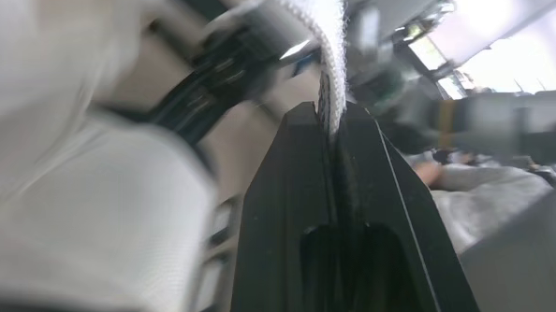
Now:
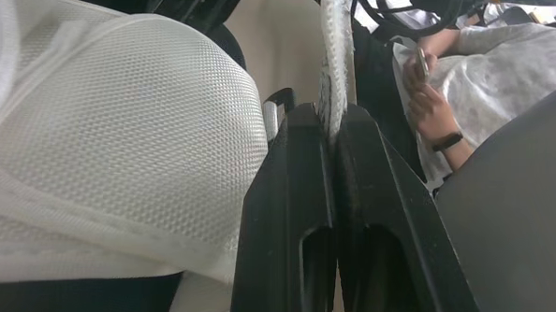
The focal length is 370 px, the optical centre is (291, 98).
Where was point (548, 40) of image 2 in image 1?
[527, 185]
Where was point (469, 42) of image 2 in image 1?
[453, 179]
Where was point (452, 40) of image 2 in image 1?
[436, 175]
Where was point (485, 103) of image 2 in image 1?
[466, 242]
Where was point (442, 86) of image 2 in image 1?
hidden
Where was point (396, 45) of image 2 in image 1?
hidden
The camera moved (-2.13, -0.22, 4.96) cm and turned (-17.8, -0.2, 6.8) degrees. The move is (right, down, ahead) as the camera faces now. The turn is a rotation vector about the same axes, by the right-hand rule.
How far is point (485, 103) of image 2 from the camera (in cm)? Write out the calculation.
In image 1: (466, 242)
Lens distortion: small
Without the rotation = (466, 242) rotated by (17.8, 0.2, -6.8) degrees = (466, 101)
Shift in x = 466 - 485 = -19 px
Pixels from centre = 466 - 291 = 175 px
Depth = (focal length * move right - pixels from centre * move ahead) / shift = (370 * (-2.13) - 175 * 4.96) / (-19) = (-788.1 - 868) / (-19) = -1656.1 / (-19) = 87.2 cm
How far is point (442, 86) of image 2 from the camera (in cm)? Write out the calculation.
In image 1: hidden, so can't triangulate
Depth ~ 89.5 cm
